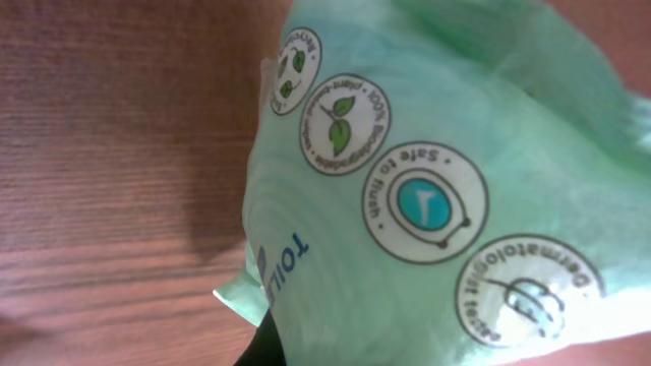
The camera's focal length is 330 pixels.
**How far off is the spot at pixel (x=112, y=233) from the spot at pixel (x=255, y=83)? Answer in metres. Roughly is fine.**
0.08 metres

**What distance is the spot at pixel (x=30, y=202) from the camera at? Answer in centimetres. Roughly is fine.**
11 centimetres

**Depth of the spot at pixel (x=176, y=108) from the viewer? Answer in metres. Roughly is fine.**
0.11 metres

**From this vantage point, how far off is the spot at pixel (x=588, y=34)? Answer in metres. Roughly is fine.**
0.17 metres

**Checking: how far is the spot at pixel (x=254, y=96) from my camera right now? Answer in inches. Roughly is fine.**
5 inches

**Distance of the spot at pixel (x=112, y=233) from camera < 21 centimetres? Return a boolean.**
True

